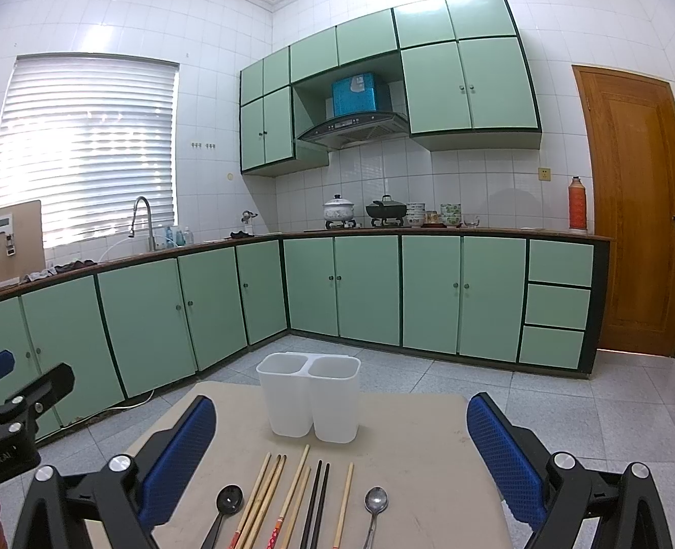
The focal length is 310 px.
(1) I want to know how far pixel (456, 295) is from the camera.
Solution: It's about 165.9 cm away.
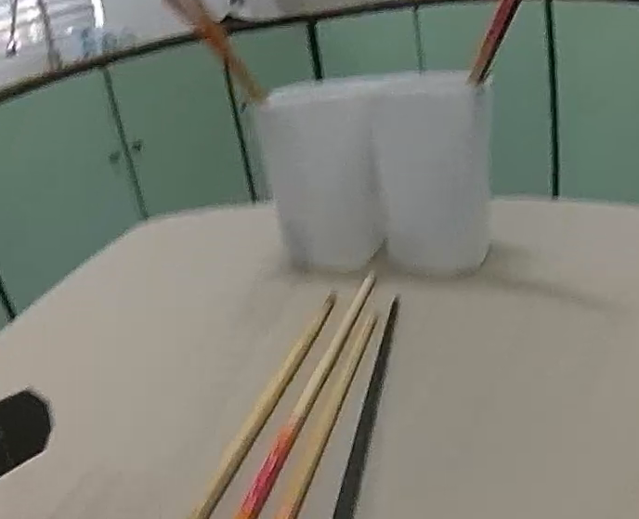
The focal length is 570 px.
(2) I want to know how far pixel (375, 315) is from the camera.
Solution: It's about 31.9 cm away.
